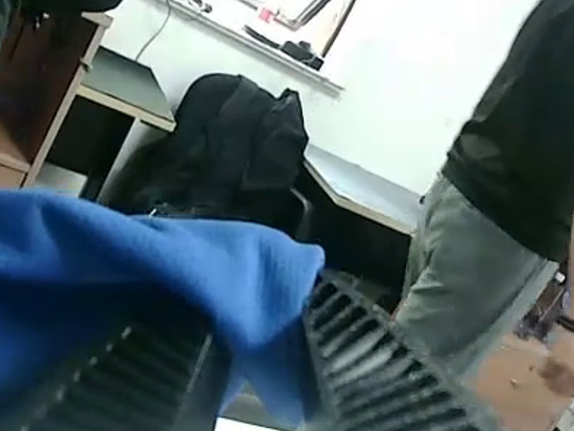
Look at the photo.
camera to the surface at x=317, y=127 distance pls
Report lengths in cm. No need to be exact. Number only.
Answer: 293
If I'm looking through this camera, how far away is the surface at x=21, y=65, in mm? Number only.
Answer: 1940
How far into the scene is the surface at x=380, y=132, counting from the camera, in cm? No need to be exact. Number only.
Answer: 305
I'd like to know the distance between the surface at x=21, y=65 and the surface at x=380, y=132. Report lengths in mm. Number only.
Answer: 1655
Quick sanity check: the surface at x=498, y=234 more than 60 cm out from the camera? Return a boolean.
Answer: true
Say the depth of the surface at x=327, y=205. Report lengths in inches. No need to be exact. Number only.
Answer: 96
